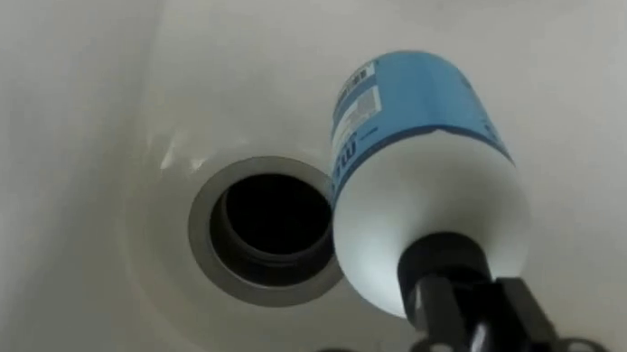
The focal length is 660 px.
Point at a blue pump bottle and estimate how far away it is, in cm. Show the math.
Location: (432, 167)
Edges: (332, 210), (502, 141)
Apparent size = sqrt((502 - 332)**2 + (210 - 141)**2) = 183 px
Actual size ~ 5.5 cm
Depth = focal length * actual size / apparent size = 660 * 5.5 / 183 = 19.8 cm
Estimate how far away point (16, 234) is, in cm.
29.0
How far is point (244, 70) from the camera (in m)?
0.388
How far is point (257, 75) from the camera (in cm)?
38.9
